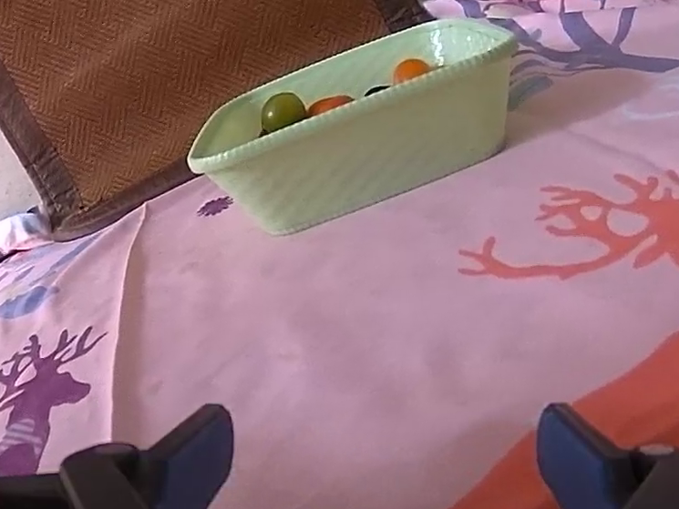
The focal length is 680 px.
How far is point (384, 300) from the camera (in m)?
0.254
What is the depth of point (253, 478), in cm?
19.5
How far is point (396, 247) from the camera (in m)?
0.284
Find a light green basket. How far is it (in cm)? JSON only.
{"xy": [354, 155], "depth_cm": 31.1}
